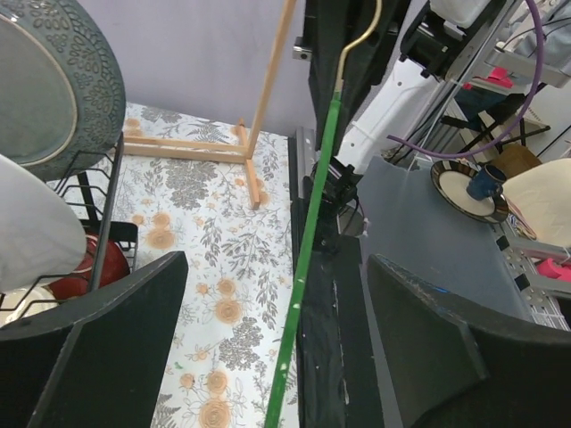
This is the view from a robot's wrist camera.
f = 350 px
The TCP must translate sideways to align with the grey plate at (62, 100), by 184 millimeters to the left.
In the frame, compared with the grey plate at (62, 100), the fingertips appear lower.
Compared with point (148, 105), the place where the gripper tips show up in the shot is lower.
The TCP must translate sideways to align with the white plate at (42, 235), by 147 millimeters to the left.
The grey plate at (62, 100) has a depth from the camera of 295 millimeters.
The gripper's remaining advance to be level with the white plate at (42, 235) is 47 millimeters.
